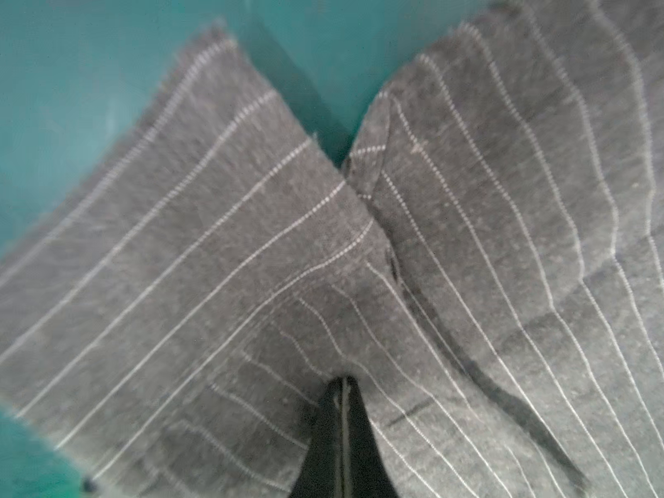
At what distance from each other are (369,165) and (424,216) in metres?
0.023

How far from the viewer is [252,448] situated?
92 millimetres

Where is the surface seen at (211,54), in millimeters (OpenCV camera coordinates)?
(-27, -42, 64)

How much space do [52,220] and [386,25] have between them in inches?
3.68

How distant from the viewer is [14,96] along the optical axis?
65 millimetres

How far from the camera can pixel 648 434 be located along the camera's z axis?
11.6 cm

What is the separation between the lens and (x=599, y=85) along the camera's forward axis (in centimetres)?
7.2

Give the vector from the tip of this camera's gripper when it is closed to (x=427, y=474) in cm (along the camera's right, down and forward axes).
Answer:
(3.4, 3.2, 1.2)

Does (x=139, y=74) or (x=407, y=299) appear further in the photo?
(x=407, y=299)

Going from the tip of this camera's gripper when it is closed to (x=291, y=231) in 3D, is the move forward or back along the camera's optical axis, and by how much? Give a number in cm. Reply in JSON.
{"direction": "back", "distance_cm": 1.8}

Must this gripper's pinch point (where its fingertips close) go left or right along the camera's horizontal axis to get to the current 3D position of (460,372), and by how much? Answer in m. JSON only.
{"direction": "right", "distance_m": 0.043}

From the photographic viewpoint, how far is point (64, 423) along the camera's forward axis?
0.079 metres

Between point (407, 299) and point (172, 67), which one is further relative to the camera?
point (407, 299)

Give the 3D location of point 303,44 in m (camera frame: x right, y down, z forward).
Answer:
(-0.007, -0.046, 0.066)

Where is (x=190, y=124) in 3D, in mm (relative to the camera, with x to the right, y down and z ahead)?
(-34, -28, 67)

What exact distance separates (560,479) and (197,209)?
17.5 cm

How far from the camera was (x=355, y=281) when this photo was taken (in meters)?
0.084

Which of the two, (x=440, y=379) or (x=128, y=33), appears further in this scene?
(x=440, y=379)

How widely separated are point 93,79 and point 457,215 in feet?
0.324

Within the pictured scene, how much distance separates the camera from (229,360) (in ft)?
0.281

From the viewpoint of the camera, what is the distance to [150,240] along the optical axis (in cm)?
7.4

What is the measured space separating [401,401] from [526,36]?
0.350 ft

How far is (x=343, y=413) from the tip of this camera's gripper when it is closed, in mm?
15

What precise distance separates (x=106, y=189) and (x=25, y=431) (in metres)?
0.085

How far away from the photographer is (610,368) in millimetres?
103
